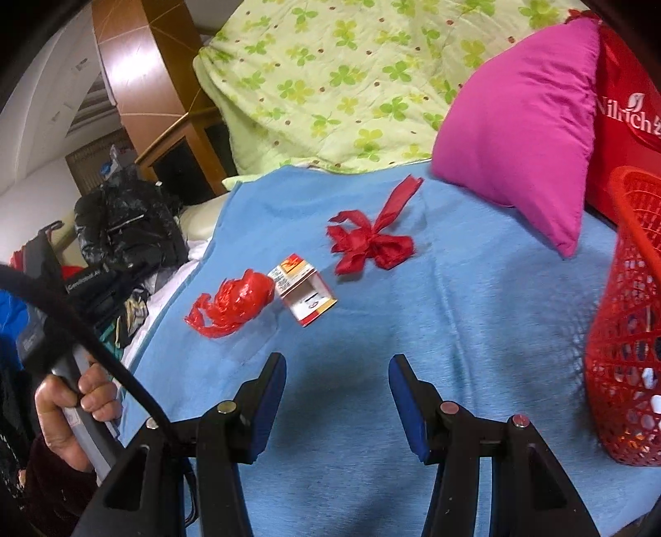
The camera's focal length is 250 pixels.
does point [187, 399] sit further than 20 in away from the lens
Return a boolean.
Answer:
false
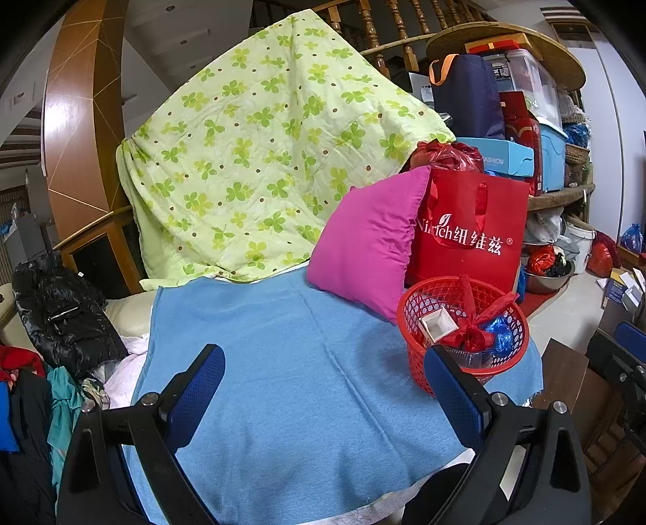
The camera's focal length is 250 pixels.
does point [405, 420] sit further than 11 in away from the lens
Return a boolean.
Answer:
true
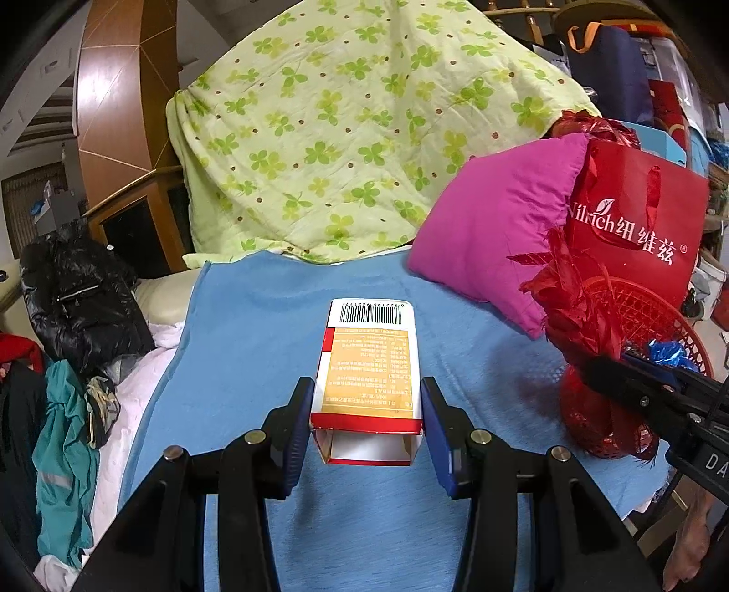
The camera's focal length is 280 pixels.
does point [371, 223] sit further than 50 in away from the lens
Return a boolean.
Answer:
false
